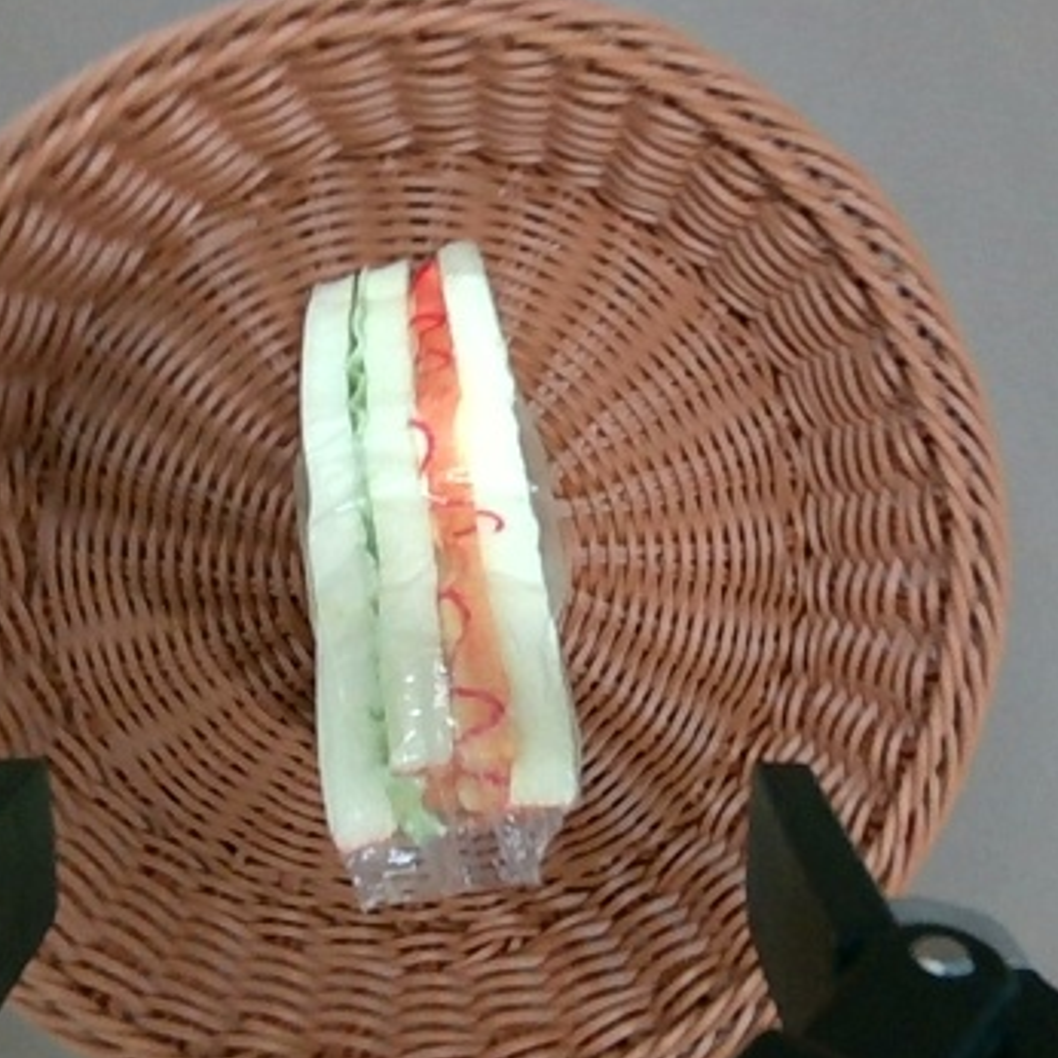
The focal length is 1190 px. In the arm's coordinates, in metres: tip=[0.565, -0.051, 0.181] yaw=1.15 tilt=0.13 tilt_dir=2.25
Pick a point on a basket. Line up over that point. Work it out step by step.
Basket: at (56, 570)
Where the gripper would land: (413, 647)
Gap right in the image ≈ -0.100 m
Gap up in the image ≈ -0.002 m
Image right, in the arm's axes = (cos(yaw), sin(yaw)) = (cos(1.15), sin(1.15)) = (0.408, 0.913)
Image up, in the arm's axes = (-sin(yaw), cos(yaw)) = (-0.913, 0.408)
Move = gap right * image right + gap up * image up = -0.100 * (0.408, 0.913) + (-0.002) * (-0.913, 0.408) = (-0.039, -0.092) m
New position = tip + move = (0.565, -0.051) + (-0.039, -0.092) = (0.526, -0.143) m
Distance to move = sqrt((-0.039)^2 + (-0.092)^2) = 0.100 m
Lined up before moving (within 0.02 m)? 0.100 >= 0.02, so no
